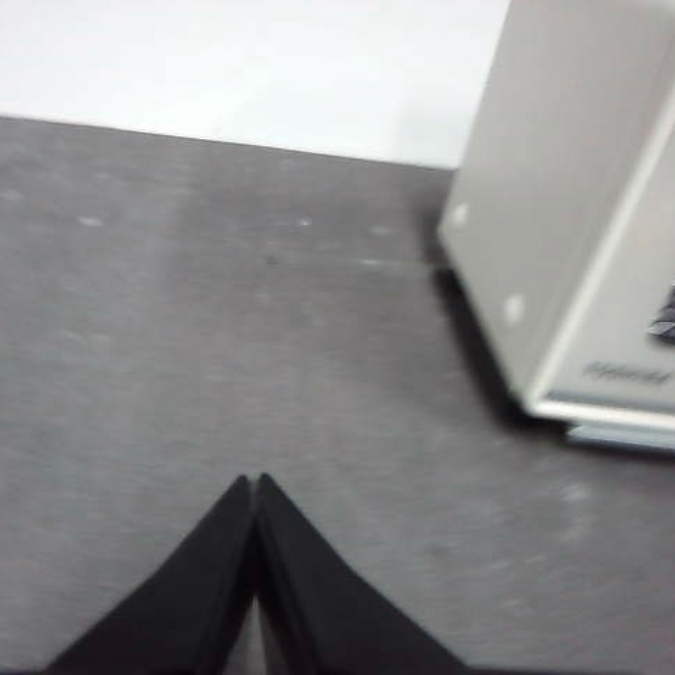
how to center the jaws on the cream-white oven at (582, 211)? left or right, up or down, how much
[A] right: 5.6 inches, down: 1.0 inches
[B] left: 5.6 inches, down: 1.0 inches
[C] left: 5.6 inches, up: 1.0 inches
[D] right: 5.6 inches, up: 1.0 inches
Answer: [D]
Report the depth value at the cream-white oven at (582, 211).
[A] 11.1 inches
[B] 1.2 inches
[C] 2.5 inches
[D] 5.3 inches
Answer: [A]
